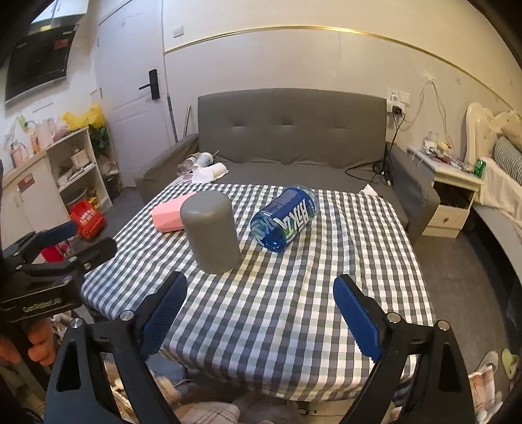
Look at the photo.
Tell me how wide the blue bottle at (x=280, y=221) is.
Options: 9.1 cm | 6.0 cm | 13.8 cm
6.0 cm
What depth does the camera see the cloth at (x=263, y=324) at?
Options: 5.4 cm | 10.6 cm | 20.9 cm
20.9 cm
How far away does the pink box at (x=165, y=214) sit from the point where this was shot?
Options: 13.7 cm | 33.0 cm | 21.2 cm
33.0 cm
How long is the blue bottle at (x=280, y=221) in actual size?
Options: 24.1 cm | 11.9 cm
11.9 cm
